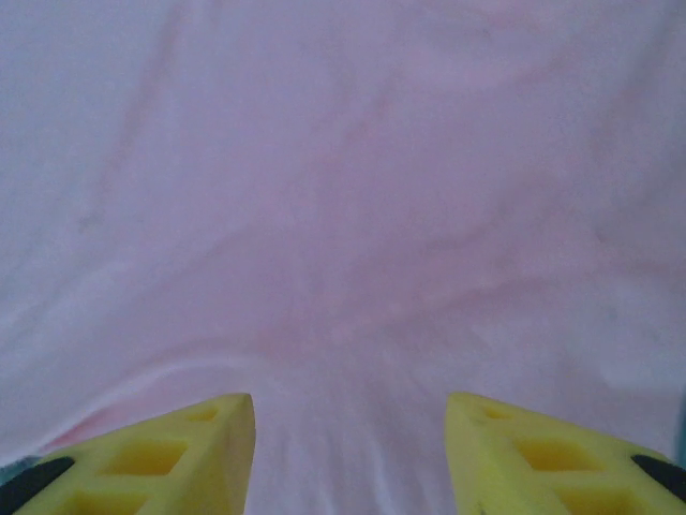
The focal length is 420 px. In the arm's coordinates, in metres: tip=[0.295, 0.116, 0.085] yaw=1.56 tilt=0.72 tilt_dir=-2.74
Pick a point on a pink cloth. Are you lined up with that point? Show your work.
Pink cloth: pixel (351, 211)
Going straight down, the gripper lands at: (408, 381)
Offset right in the picture ≈ -0.021 m
Offset up in the picture ≈ 0.067 m
Picture right, in the arm's axes = (cos(yaw), sin(yaw)) = (cos(1.56), sin(1.56)) = (0.011, 1.000)
Picture up, in the arm's axes = (-sin(yaw), cos(yaw)) = (-1.000, 0.011)
Move = offset right * picture right + offset up * picture up = -0.021 * (0.011, 1.000) + 0.067 * (-1.000, 0.011) = (-0.067, -0.020) m
Goal = tip + move = (0.295, 0.116) + (-0.067, -0.020) = (0.228, 0.096) m
Distance to move = sqrt((-0.067)^2 + (-0.020)^2) = 0.070 m
Lined up (within 0.02 m)? 0.070 >= 0.02, so no
